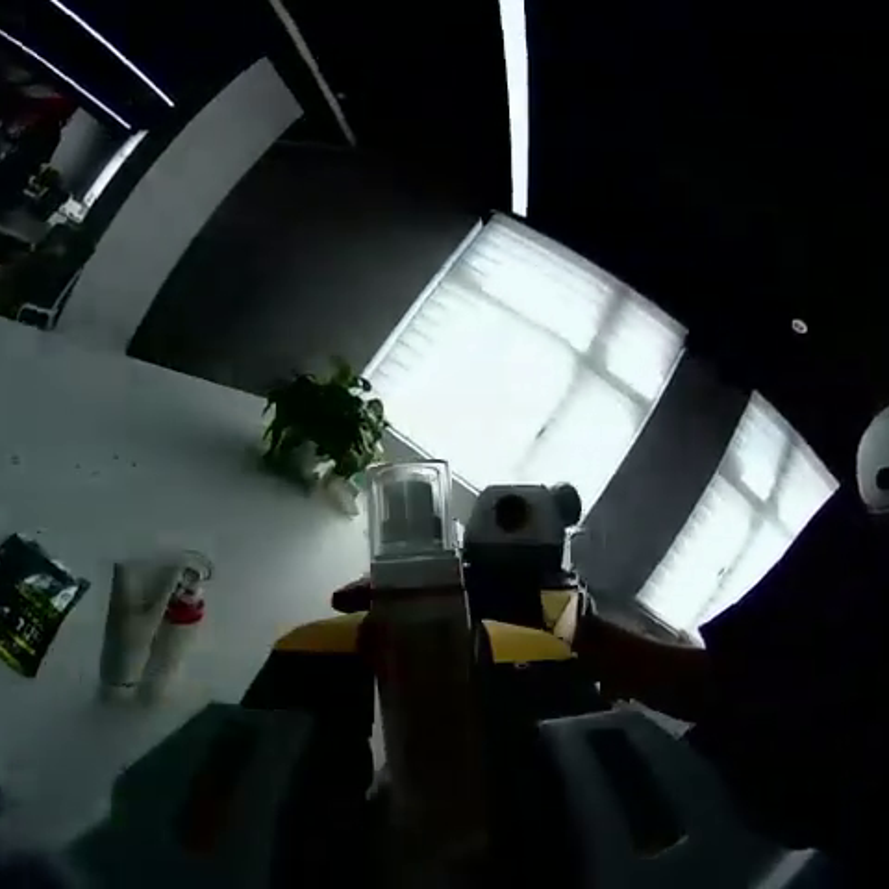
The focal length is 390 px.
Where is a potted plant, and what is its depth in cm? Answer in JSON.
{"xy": [325, 430], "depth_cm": 102.3}
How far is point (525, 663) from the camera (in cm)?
8.2
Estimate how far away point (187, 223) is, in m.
2.107
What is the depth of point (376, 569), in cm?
10.6
